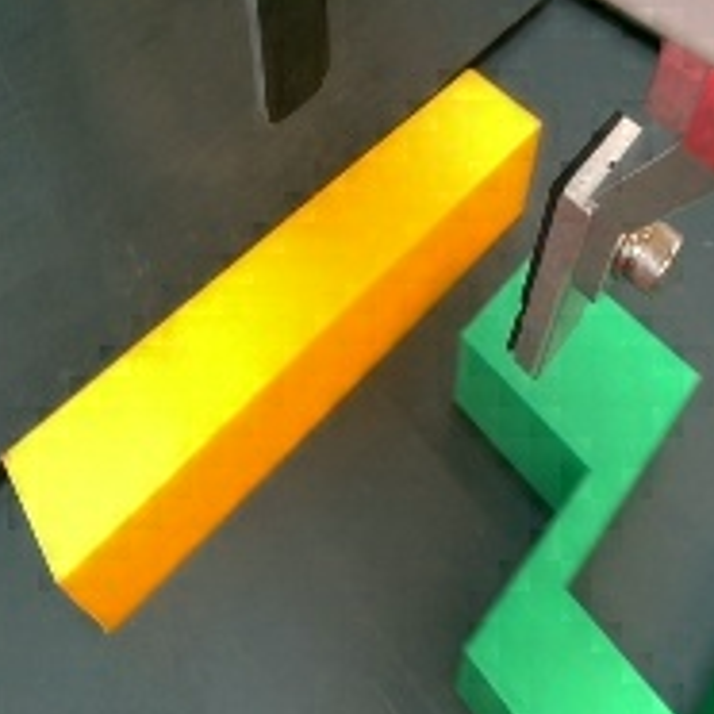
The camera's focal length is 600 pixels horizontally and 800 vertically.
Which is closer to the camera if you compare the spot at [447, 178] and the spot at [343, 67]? The spot at [447, 178] is closer.
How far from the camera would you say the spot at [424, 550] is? The camera is 19.6 centimetres from the spot at [424, 550].
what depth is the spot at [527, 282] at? It's 13.2 centimetres away.
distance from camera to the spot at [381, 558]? Looks like 19.5 centimetres.
